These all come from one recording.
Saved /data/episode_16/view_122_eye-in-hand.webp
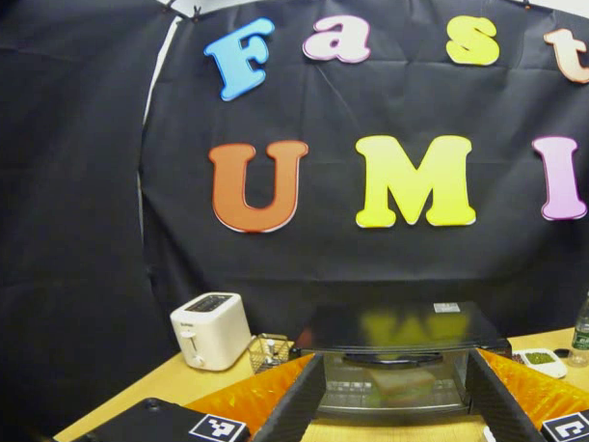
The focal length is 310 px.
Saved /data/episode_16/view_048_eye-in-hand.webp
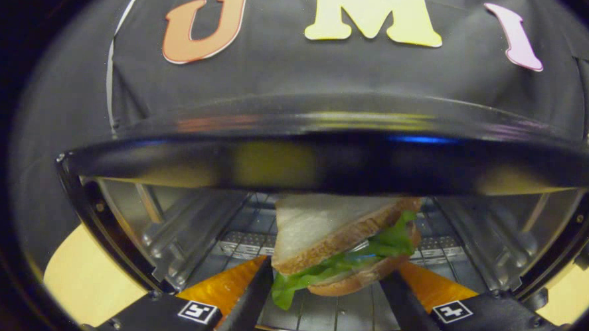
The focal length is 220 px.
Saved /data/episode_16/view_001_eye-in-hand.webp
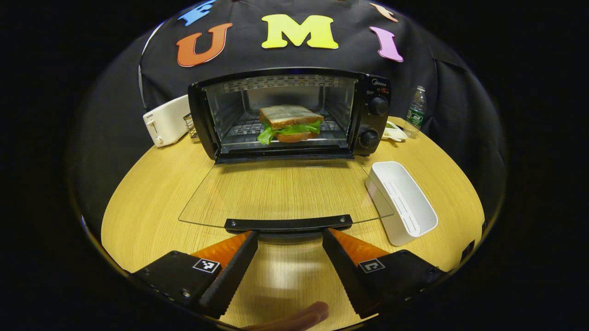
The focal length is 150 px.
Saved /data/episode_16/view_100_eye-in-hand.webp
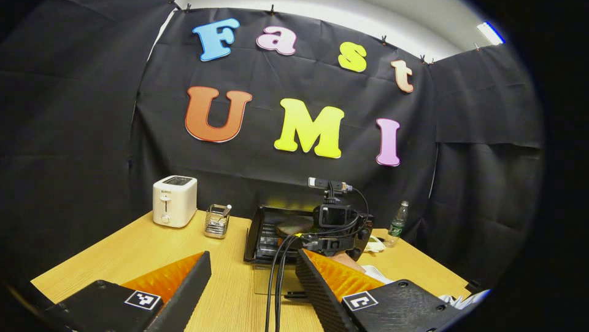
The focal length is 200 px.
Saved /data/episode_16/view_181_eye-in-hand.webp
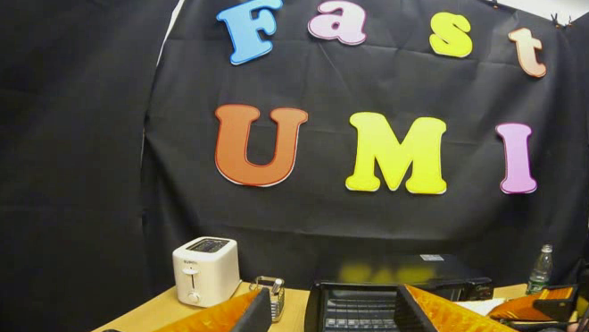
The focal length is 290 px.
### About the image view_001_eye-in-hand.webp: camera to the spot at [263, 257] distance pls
15.0 centimetres

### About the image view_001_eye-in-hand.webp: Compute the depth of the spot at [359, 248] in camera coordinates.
9.3 centimetres

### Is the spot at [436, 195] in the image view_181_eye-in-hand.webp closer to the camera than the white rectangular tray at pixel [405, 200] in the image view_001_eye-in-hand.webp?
no

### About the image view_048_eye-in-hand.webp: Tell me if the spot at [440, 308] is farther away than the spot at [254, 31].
no

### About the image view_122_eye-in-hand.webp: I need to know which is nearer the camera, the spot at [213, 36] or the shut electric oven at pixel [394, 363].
the shut electric oven at pixel [394, 363]

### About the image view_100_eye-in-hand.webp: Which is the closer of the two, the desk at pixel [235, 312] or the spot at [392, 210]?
the desk at pixel [235, 312]

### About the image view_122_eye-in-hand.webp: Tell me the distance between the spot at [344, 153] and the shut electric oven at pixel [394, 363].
66.0 centimetres

